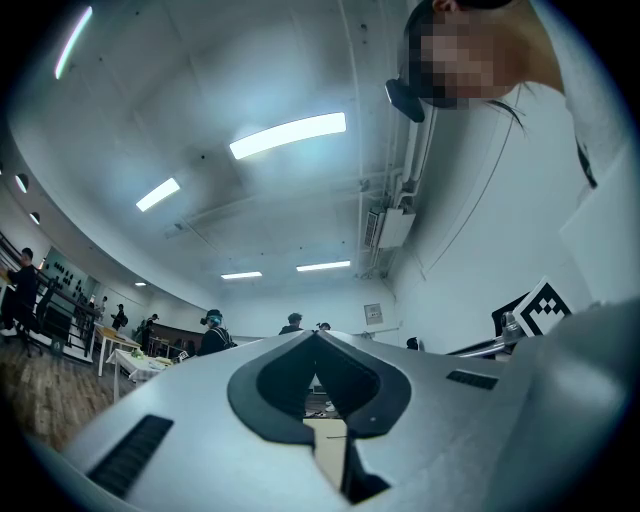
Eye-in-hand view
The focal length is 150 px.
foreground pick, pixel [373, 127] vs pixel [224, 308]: pixel [373, 127]
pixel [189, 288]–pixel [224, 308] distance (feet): 5.0
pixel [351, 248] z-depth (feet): 12.9
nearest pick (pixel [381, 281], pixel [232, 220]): pixel [232, 220]
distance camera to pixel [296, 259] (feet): 13.8
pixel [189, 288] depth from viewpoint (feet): 12.2
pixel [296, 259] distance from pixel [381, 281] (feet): 8.8
